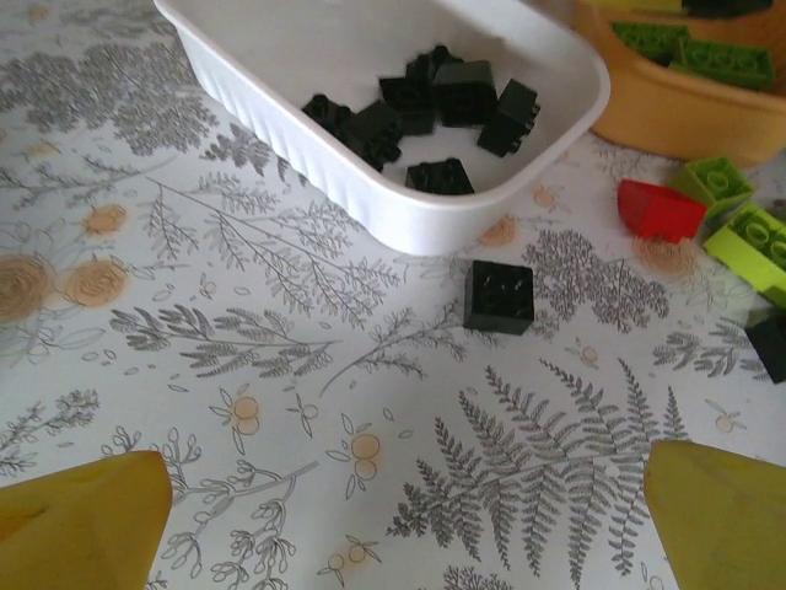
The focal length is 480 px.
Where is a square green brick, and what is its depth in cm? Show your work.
Location: (710, 181)
Edges: (688, 162), (734, 208)
Apparent span = sqrt((734 - 688)**2 + (208 - 162)**2) = 65 px
Actual span ~ 3.9 cm
Distance from the camera = focal length * actual span / apparent span = 480 * 3.9 / 65 = 28.8 cm
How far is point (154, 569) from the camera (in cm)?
18.8
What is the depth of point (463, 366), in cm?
24.0
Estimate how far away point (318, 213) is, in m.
0.28
